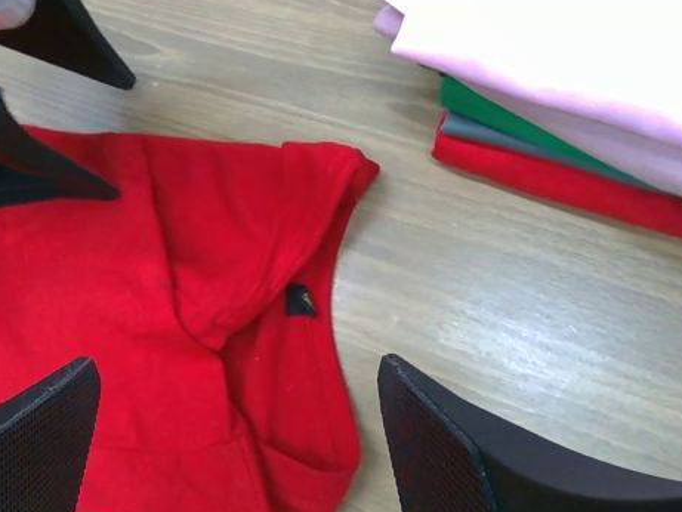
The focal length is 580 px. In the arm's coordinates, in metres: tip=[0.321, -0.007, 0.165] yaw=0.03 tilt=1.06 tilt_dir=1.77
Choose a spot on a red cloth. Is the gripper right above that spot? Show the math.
Red cloth: at (548, 179)
Where the gripper would land: (335, 377)
Gap right in the image ≈ 0.102 m
Gap up in the image ≈ 0.084 m
Image right, in the arm's axes = (cos(yaw), sin(yaw)) = (cos(0.03), sin(0.03)) = (1.000, 0.030)
Image up, in the arm's axes = (-sin(yaw), cos(yaw)) = (-0.030, 1.000)
Move = gap right × image right + gap up × image up = 0.102 × (1.000, 0.030) + 0.084 × (-0.030, 1.000) = (0.099, 0.087) m
Target = tip + move = (0.321, -0.007) + (0.099, 0.087) = (0.420, 0.080) m
Length of the move = √(0.099² + 0.087²) = 0.132 m
Lined up (within 0.02 m)? 0.132 ≥ 0.02, so no
